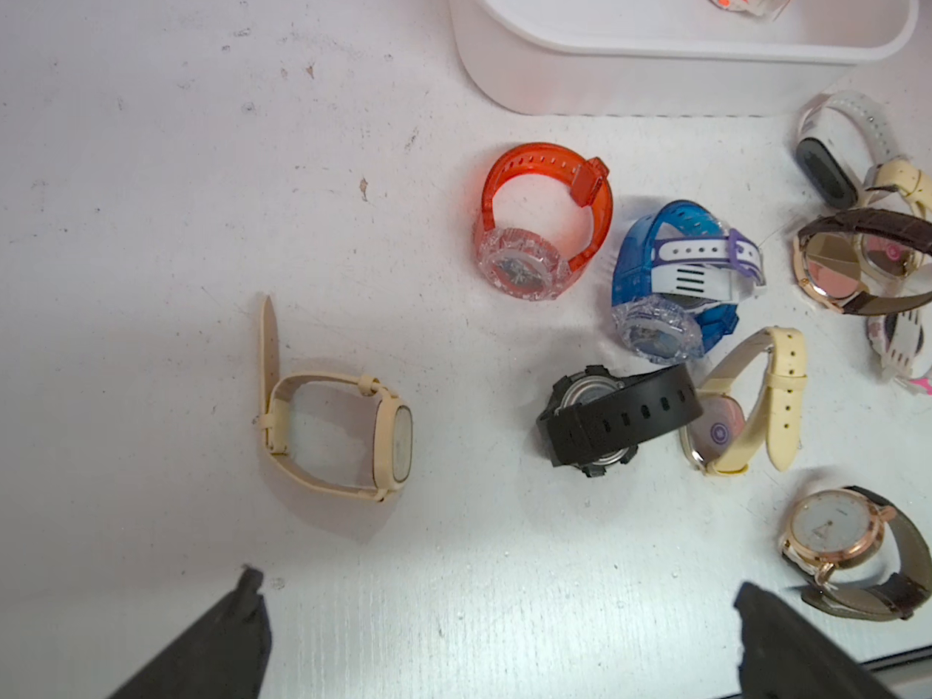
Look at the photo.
Prompt: If a sheet were pulled sideways across the picture so it covered the black watch seen at (608, 412) before the pink watch seen at (894, 332), which side would it come from, right or left?
Response: Left.

Prompt: Horizontally speaking, is the pink watch seen at (894, 332) between the orange watch seen at (525, 267) and the right edge of the image?
Response: Yes.

Prompt: Which side, left or right, should the arm veer to deliberately nudge the black watch seen at (608, 412)?
Response: Right.

